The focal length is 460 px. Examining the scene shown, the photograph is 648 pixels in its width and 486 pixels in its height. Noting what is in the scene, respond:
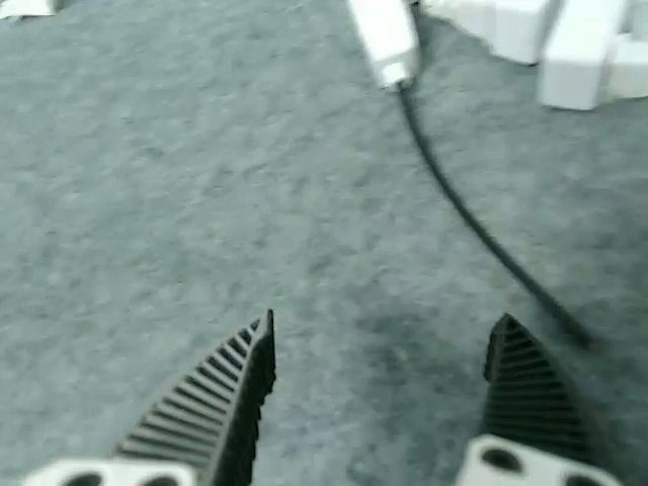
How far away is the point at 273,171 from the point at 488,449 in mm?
142

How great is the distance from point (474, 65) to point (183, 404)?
0.16 meters

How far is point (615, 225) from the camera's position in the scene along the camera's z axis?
14.7 cm

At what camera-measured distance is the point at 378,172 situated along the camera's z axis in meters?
0.18

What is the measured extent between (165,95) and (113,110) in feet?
0.10

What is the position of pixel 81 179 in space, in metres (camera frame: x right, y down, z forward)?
(-0.115, -0.031, 0.228)

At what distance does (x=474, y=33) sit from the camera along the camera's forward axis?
0.603 feet

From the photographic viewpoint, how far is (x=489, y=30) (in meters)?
0.18

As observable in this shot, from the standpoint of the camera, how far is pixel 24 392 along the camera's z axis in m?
0.19

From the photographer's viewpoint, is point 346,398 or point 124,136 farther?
point 124,136

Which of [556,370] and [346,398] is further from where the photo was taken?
[346,398]

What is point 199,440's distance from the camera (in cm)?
8.0

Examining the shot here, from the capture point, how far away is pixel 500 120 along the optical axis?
167 millimetres

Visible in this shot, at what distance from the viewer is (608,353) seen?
0.14 m

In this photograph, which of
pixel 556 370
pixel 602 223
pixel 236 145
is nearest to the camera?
pixel 556 370

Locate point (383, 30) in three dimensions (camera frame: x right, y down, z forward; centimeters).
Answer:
(2.7, -8.3, 18.0)

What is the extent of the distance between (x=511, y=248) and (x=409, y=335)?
0.04 meters

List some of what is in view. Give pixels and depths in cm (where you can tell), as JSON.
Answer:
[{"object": "grey carpet", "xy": [153, 201], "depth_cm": 20.6}, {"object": "black cable", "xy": [456, 201]}]
